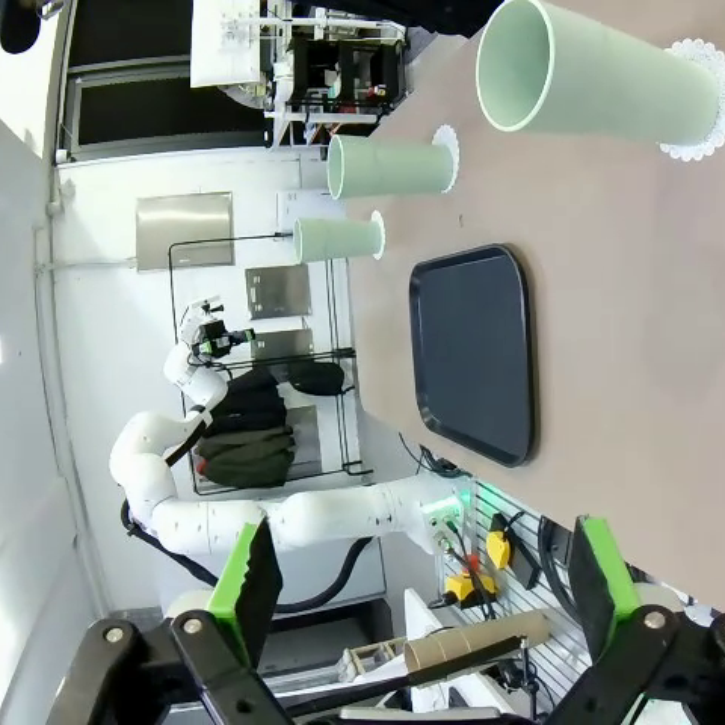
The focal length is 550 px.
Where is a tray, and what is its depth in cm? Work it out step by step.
Location: (470, 295)
Edge pixels: (465, 252), (480, 453)
Apparent size = sqrt((480 - 465)^2 + (453 - 252)^2) = 202 px
True size: about 26.5 cm
Depth = focal length * true size / apparent size = 550 * 26.5 / 202 = 72.2 cm
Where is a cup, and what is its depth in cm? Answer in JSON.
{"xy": [556, 71], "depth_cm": 25.3}
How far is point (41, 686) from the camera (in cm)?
260.0
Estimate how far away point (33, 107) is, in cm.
336.7
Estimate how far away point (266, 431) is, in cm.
416.3
